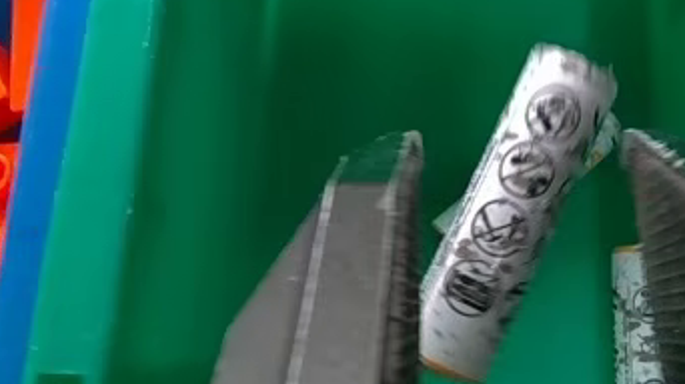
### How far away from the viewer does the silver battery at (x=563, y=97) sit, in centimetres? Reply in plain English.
The silver battery at (x=563, y=97) has a depth from the camera of 12.7 cm.

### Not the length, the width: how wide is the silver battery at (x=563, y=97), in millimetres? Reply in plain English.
The silver battery at (x=563, y=97) has a width of 15 mm.

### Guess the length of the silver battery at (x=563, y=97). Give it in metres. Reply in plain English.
The estimated length of the silver battery at (x=563, y=97) is 0.056 m.

